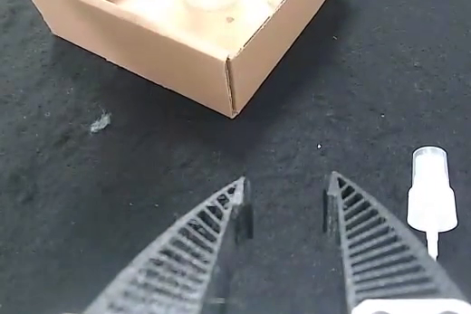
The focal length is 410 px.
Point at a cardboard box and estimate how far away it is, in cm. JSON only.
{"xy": [146, 47], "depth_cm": 23.6}
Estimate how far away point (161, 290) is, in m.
0.09
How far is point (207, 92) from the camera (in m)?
0.24
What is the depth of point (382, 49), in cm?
28.4
